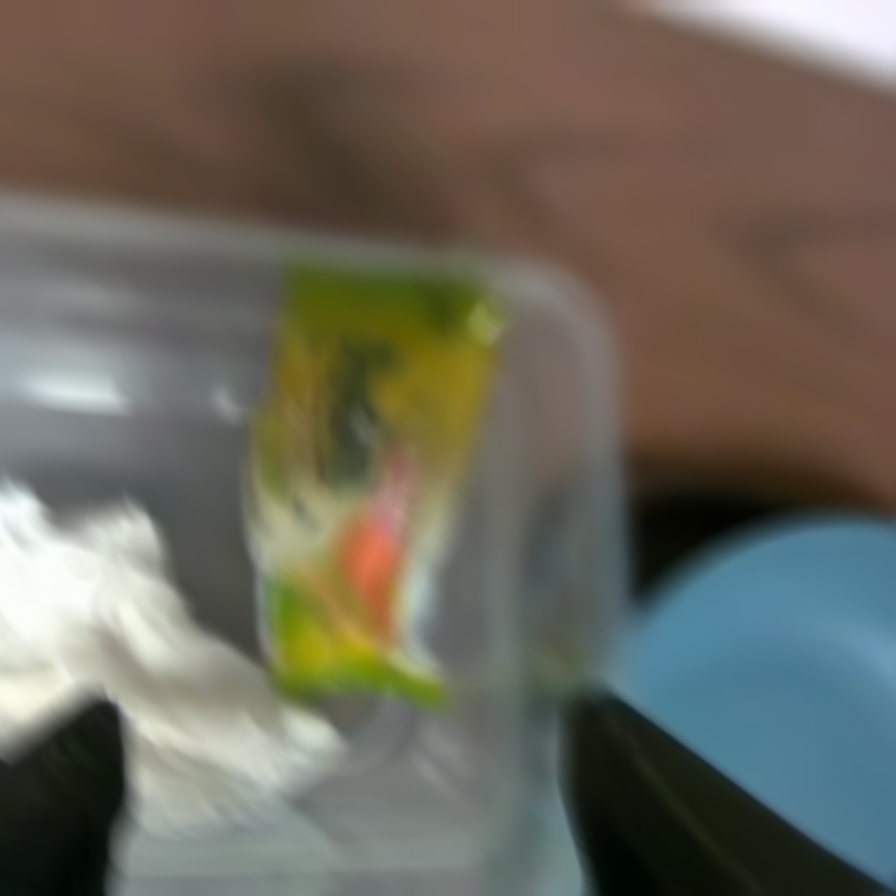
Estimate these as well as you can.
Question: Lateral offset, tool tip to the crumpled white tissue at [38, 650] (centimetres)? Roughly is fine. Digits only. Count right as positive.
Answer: -8

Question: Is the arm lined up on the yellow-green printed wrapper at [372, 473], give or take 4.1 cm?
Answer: yep

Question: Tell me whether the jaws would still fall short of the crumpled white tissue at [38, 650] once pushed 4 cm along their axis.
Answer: yep

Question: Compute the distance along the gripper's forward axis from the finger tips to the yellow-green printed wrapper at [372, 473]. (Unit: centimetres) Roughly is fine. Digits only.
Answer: 10

